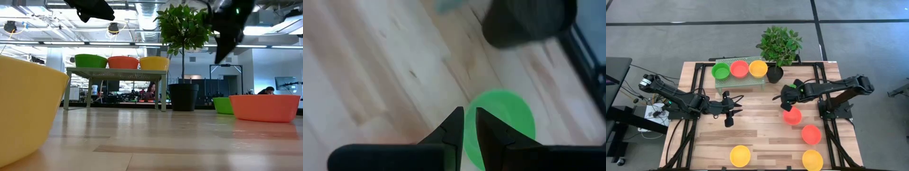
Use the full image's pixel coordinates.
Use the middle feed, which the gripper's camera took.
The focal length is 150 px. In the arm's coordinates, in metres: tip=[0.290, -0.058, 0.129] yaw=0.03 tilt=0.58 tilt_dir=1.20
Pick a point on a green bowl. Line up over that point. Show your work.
Green bowl: pixel (514, 112)
Going straight down, the gripper lands at: (440, 114)
Offset right in the picture ≈ 0.118 m
Offset up in the picture ≈ 0.003 m
Picture right, in the arm's axes = (cos(yaw), sin(yaw)) = (cos(0.03), sin(0.03)) = (1.000, 0.030)
Picture up, in the arm's axes = (-sin(yaw), cos(yaw)) = (-0.030, 1.000)
Move = offset right × picture right + offset up × picture up = 0.118 × (1.000, 0.030) + 0.003 × (-0.030, 1.000) = (0.118, 0.007) m
Target = tip + move = (0.290, -0.058) + (0.118, 0.007) = (0.408, -0.051) m
Length of the move = √(0.118² + 0.007²) = 0.118 m
Lined up to begin with (within 0.02 m)? 0.118 ≥ 0.02, so no
